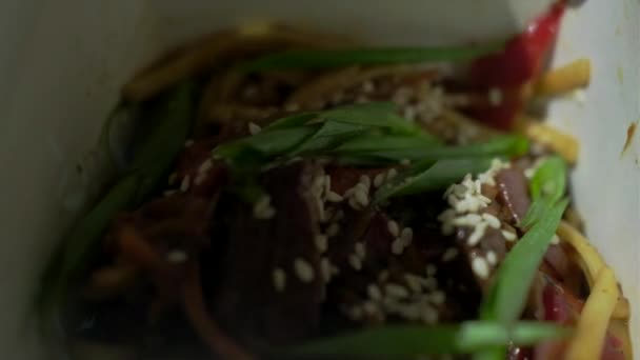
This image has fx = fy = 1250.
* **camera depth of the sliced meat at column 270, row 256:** 0.17 m
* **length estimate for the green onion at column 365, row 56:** 0.04 m
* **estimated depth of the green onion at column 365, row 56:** 0.21 m
